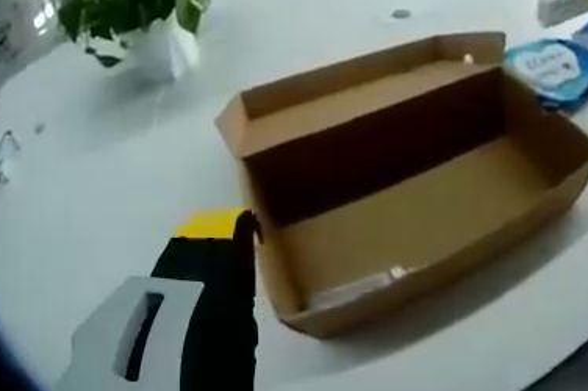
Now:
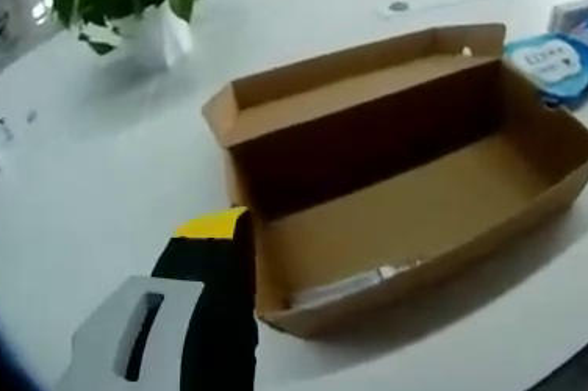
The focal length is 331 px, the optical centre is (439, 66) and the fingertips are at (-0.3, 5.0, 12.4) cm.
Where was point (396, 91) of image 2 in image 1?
[402, 100]
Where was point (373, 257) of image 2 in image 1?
[384, 259]
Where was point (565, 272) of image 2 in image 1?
[566, 271]
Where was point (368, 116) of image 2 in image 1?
[376, 124]
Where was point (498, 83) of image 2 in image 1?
[499, 90]
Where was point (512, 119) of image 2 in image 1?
[513, 124]
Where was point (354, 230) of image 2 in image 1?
[365, 234]
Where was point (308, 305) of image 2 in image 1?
[323, 307]
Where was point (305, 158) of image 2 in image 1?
[316, 166]
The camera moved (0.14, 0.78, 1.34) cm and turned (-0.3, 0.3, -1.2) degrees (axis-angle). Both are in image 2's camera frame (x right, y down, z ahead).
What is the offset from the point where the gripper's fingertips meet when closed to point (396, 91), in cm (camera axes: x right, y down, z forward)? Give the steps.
Match in image 1: (402, 100)
Lens distortion: small
Without the rotation = (402, 100) rotated by (0.3, -0.3, 1.2) degrees = (400, 97)
Shift in y = 97 - 91 = 6 px, too small to triangulate
Depth by eye ~ 30.4 cm
Right of the camera = (x - centre x) * depth / focal length = (396 - 439) * 30.4 / 331 = -3.9 cm
Down from the camera = (y - centre y) * depth / focal length = (91 - 66) * 30.4 / 331 = 2.3 cm
From the fingertips = (right, down, depth) - fingertips = (-3.9, 2.3, 30.4) - (-0.3, 5.0, 12.4) = (-3.6, -2.7, 18.0) cm
Between the fingers? no
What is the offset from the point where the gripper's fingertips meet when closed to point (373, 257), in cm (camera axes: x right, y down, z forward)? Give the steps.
Match in image 1: (384, 259)
Lens distortion: too large to triangulate
Depth by eye ~ 25.1 cm
Right of the camera ~ -5.8 cm
Down from the camera ~ 16.8 cm
From the fingertips = (right, down, depth) - fingertips = (-5.8, 16.8, 25.1) - (-0.3, 5.0, 12.4) = (-5.5, 11.8, 12.7) cm
Between the fingers? no
